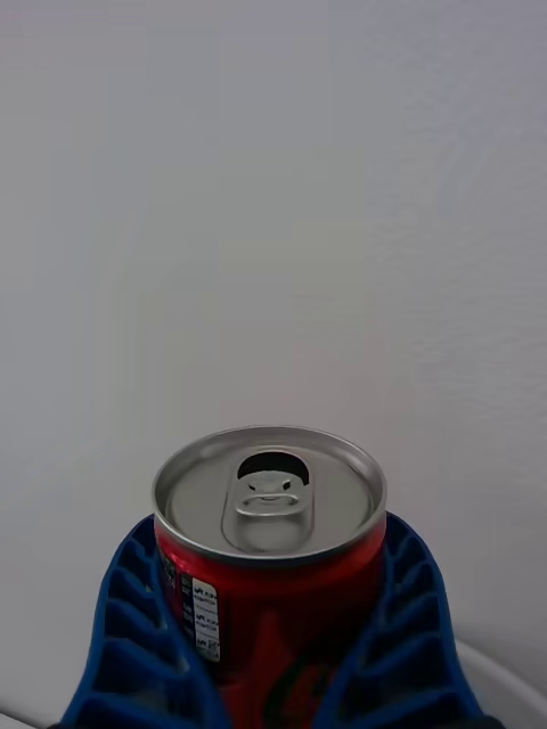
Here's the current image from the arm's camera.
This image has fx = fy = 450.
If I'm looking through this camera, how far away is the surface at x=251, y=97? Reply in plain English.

Relative to the camera, the surface at x=251, y=97 sits at a depth of 8.1 inches.

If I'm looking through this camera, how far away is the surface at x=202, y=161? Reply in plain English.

Relative to the camera, the surface at x=202, y=161 sits at a depth of 8.8 inches.

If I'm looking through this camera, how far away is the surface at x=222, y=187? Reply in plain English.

Relative to the camera, the surface at x=222, y=187 sits at a depth of 8.8 inches.

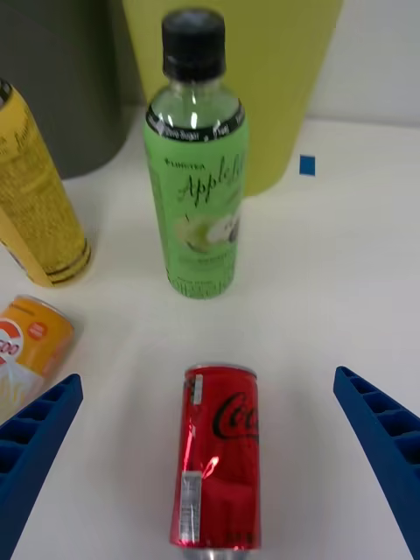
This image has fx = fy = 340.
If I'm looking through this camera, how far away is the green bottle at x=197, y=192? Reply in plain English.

Relative to the camera, the green bottle at x=197, y=192 sits at a depth of 8.2 inches.

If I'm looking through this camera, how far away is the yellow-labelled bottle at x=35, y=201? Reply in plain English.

Relative to the camera, the yellow-labelled bottle at x=35, y=201 sits at a depth of 9.6 inches.

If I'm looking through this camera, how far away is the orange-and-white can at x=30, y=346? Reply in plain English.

Relative to the camera, the orange-and-white can at x=30, y=346 sits at a depth of 9.3 inches.

